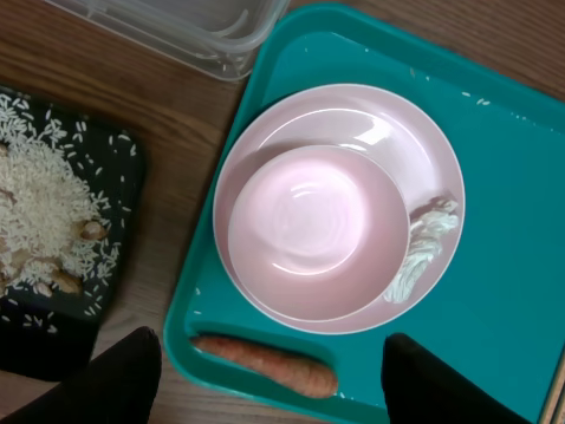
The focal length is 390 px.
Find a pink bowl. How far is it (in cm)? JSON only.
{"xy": [317, 236], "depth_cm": 29.4}
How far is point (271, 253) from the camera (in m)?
0.294
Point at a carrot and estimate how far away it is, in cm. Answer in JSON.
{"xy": [293, 371], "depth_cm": 30.2}
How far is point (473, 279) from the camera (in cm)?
32.1
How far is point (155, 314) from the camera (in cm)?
30.5
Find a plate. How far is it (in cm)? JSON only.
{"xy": [357, 117], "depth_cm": 27.1}
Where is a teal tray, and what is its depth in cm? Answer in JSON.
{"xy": [549, 158], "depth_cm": 30.6}
